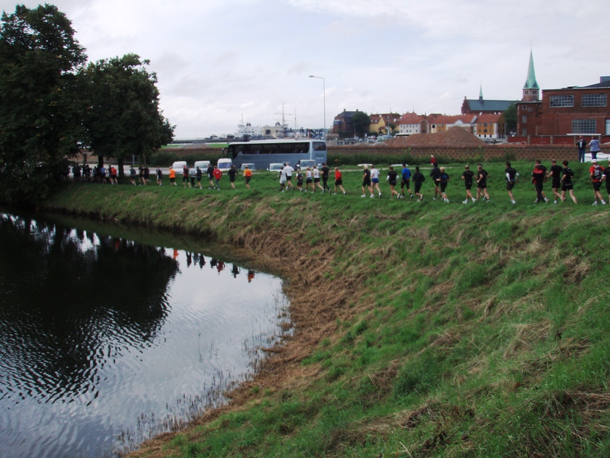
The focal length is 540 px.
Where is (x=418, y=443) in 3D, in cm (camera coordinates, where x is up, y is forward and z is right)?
(-267, 672, 142)

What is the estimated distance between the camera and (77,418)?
11316mm

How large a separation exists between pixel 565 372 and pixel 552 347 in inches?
49.5

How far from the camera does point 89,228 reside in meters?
35.8

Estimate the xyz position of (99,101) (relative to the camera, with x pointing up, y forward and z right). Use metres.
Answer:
(10.30, 43.70, -16.63)

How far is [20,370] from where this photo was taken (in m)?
13.5

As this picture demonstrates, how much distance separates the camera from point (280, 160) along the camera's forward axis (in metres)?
52.2

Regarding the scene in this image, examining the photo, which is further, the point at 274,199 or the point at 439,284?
the point at 274,199

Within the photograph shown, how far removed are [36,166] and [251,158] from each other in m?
20.0

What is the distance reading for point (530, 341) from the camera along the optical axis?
9060 mm

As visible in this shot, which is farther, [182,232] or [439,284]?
[182,232]

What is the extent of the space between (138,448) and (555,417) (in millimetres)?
7410

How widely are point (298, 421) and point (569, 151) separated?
32125 mm

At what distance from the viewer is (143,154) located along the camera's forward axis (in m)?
44.6

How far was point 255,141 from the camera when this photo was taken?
2130 inches

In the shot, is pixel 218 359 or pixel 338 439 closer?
pixel 338 439

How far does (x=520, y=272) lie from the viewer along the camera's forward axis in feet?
42.1

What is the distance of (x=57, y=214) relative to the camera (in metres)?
42.4

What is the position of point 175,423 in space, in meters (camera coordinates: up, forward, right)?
(-3.92, 10.85, -2.60)

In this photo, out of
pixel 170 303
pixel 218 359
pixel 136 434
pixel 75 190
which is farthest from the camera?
pixel 75 190

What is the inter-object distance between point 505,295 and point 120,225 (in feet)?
99.4

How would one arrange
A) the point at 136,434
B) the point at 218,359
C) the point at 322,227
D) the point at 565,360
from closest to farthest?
the point at 565,360
the point at 136,434
the point at 218,359
the point at 322,227

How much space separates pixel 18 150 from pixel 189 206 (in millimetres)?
15785
